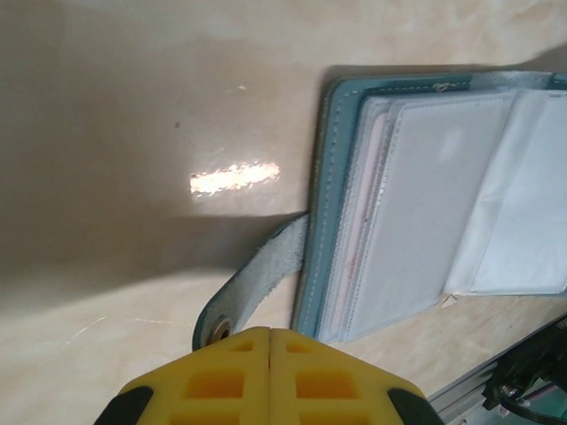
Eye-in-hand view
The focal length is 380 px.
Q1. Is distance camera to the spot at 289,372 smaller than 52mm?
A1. no

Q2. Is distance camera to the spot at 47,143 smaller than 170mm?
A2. yes

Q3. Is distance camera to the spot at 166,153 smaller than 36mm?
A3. no

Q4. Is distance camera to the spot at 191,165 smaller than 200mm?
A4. yes

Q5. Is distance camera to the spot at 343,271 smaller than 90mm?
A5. no

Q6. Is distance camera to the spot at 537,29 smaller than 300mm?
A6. yes

